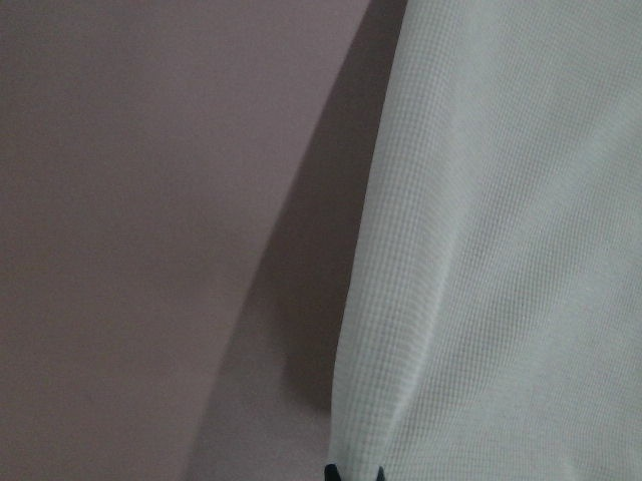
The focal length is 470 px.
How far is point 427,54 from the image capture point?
18.8 cm

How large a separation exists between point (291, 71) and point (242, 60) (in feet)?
0.069

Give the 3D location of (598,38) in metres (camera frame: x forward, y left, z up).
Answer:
(0.229, -0.137, 0.101)

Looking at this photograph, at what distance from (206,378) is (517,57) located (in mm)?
200

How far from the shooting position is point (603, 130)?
228mm

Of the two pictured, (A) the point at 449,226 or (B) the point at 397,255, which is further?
(A) the point at 449,226

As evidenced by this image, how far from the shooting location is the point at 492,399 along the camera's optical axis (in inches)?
8.11

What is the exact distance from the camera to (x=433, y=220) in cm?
18.3

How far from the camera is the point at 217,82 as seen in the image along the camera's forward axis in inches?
7.65

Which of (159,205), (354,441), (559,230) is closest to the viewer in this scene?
(354,441)

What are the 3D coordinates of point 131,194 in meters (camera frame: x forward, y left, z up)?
(0.188, 0.076, 0.019)

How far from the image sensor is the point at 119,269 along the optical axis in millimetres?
187

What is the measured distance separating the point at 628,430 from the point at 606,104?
0.162 m

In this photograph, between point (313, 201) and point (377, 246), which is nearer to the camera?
point (377, 246)

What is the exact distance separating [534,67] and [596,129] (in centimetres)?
4.4

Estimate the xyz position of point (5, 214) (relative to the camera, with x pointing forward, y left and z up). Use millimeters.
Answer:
(178, 121, 11)

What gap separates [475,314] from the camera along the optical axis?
0.204 m

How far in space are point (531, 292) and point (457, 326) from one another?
0.042 metres

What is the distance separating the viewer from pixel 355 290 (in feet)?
0.558

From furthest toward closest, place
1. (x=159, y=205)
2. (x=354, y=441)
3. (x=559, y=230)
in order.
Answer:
1. (x=559, y=230)
2. (x=159, y=205)
3. (x=354, y=441)

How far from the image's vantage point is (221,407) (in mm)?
196

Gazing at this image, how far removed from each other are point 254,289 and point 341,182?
60 mm

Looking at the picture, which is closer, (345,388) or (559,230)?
(345,388)
